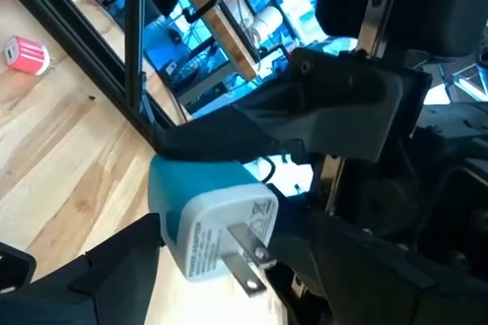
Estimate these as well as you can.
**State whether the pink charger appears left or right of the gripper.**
Left

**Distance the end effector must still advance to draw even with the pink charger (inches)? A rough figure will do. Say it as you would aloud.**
Eleven inches

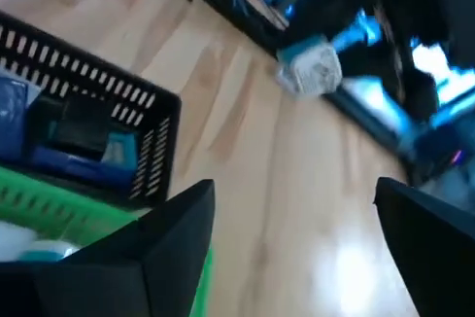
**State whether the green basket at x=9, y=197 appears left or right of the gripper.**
Left

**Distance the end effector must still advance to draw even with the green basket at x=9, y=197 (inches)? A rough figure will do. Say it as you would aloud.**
Two inches

